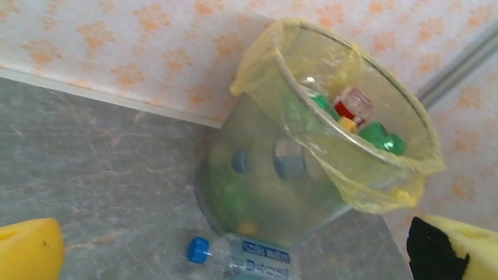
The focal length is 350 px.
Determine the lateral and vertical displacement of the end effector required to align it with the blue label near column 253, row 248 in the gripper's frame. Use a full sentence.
To center the blue label near column 253, row 248 on the tool axis, the gripper moves 2.9 cm to the right and 31.6 cm down.
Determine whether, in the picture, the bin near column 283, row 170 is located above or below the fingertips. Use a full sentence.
The bin near column 283, row 170 appears above the fingertips in the picture.
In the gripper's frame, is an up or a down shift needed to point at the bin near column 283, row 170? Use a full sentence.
In the tool frame, pointing straight at the bin near column 283, row 170 requires the gripper to move down.
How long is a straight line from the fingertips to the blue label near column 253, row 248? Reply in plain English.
Straight-line range from the fingertips to the blue label near column 253, row 248: 42.4 cm.
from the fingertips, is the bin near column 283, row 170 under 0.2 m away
No.
